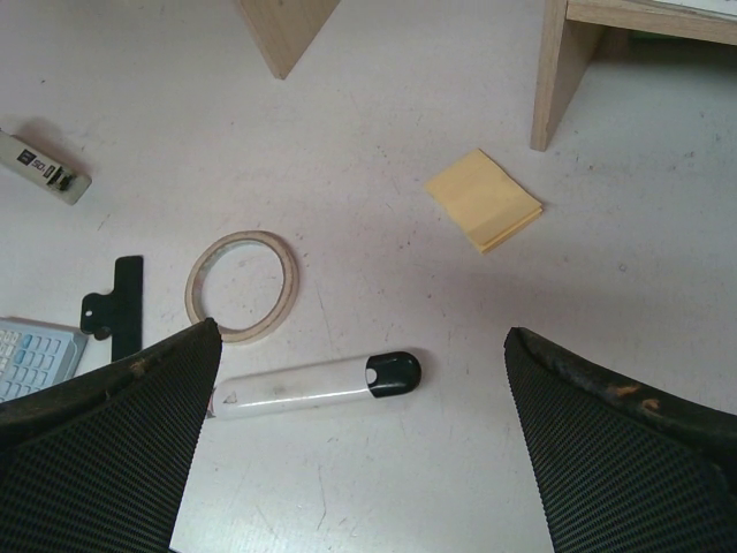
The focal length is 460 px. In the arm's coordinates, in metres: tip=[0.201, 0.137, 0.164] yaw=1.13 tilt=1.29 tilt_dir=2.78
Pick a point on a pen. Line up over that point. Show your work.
Pen: pixel (312, 385)
Where the gripper would land: (428, 404)
Error right in the image ≈ -0.074 m
Error up in the image ≈ 0.012 m
Image right, in the arm's axes = (cos(yaw), sin(yaw)) = (cos(1.13), sin(1.13)) = (0.427, 0.904)
Image up, in the arm's axes = (-sin(yaw), cos(yaw)) = (-0.904, 0.427)
Move = error right × image right + error up × image up = -0.074 × (0.427, 0.904) + 0.012 × (-0.904, 0.427) = (-0.042, -0.062) m
Goal = tip + move = (0.201, 0.137) + (-0.042, -0.062) = (0.159, 0.075) m
Length of the move = √((-0.042)² + (-0.062)²) = 0.075 m
Already lined up (within 0.02 m)? 0.075 ≥ 0.02, so no
